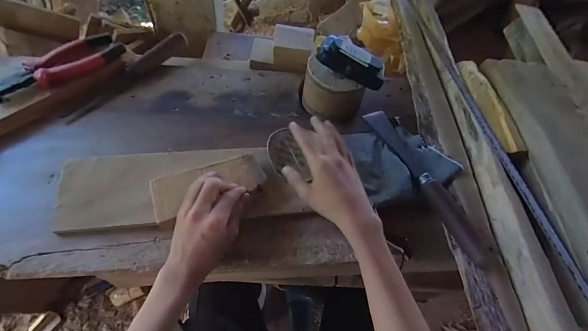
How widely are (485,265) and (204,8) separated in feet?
2.418

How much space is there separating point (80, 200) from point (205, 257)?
0.195m

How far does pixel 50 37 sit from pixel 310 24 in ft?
5.487

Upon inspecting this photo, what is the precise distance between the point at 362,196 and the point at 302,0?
220.3cm

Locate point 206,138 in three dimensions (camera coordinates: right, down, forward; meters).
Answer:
(-0.137, -0.042, 0.444)

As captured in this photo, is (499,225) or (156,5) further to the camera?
(156,5)

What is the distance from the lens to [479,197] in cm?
41.1

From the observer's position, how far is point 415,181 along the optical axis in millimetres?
408

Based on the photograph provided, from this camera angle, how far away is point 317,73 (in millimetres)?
437

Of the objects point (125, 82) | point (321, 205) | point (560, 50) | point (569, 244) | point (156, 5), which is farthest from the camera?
point (156, 5)

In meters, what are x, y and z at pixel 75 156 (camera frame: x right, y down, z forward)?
(-0.308, -0.012, 0.400)

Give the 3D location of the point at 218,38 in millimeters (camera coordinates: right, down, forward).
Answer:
(-186, -315, 704)

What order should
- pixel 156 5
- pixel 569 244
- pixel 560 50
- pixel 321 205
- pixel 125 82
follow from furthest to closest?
pixel 156 5
pixel 560 50
pixel 125 82
pixel 569 244
pixel 321 205

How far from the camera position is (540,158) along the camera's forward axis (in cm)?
42.0

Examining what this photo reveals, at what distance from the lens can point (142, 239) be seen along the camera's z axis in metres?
0.354

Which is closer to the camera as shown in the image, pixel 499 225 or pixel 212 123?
pixel 499 225

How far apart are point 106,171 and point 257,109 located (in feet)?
0.785

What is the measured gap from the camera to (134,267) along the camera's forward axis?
337 mm

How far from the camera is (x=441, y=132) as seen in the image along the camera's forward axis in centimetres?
46.4

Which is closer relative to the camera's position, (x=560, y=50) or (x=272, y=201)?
(x=272, y=201)

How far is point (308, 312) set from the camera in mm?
961

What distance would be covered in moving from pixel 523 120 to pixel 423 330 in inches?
14.70

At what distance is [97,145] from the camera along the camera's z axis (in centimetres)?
41.5
